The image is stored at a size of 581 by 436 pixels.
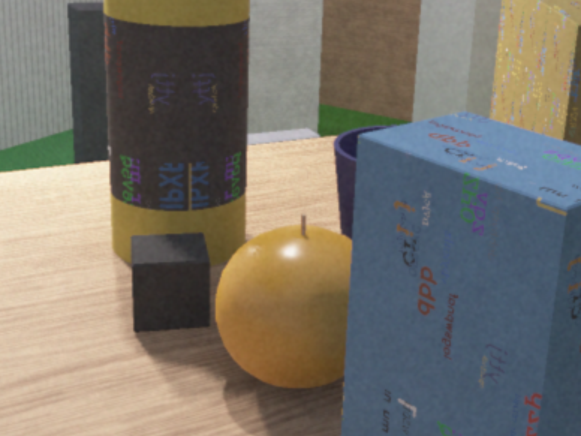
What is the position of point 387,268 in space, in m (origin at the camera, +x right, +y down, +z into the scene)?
(0.038, 0.020, 0.361)

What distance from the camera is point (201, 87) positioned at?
557 millimetres

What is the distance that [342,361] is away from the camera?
445mm

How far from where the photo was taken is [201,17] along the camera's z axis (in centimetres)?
54.2

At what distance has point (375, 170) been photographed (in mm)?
353

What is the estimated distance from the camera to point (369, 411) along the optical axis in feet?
1.275

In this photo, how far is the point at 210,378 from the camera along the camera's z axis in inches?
18.93

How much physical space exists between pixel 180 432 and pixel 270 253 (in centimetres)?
9.1

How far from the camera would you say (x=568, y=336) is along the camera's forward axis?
1.028 ft

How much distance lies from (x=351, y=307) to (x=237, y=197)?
0.235 metres

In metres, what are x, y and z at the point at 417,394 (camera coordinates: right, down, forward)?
(0.050, 0.069, 0.363)

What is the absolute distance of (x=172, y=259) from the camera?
1.685ft

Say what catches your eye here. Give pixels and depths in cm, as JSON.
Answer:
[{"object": "block", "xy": [169, 282], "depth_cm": 51.4}, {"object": "box", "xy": [493, 325], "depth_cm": 32.4}]
